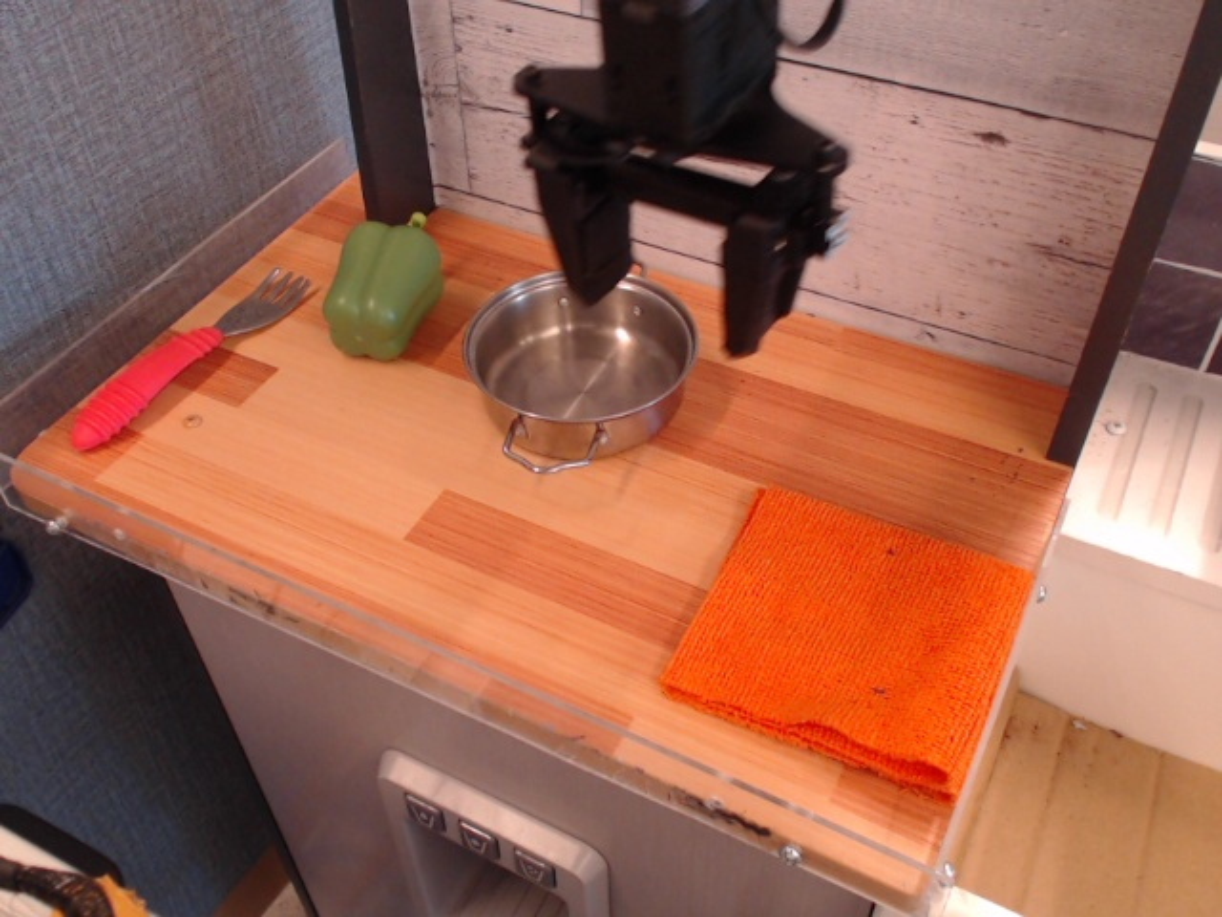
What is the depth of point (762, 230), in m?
0.30
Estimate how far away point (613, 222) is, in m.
0.36
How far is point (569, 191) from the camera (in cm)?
33.4
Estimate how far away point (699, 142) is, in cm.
30.1
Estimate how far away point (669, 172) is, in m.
0.33
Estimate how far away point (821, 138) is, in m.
0.30
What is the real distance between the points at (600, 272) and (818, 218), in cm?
8.2
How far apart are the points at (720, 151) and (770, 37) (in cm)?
4.1
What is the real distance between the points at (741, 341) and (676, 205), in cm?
4.3
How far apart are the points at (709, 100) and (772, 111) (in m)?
0.02
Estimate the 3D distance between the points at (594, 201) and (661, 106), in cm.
5.2
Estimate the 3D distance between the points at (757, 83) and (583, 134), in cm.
5.1
